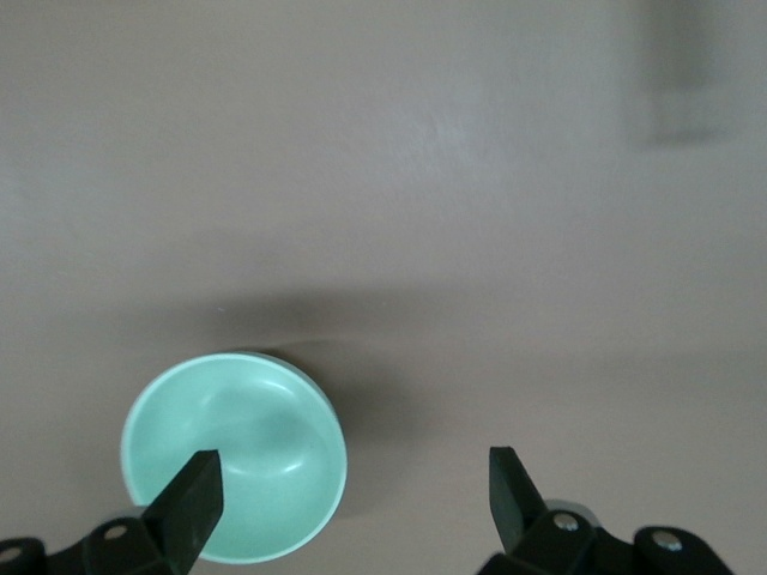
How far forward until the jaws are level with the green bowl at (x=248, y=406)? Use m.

0.148m.

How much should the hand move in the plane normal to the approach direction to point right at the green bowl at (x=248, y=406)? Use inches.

3.2in to the left / 1.5in down.

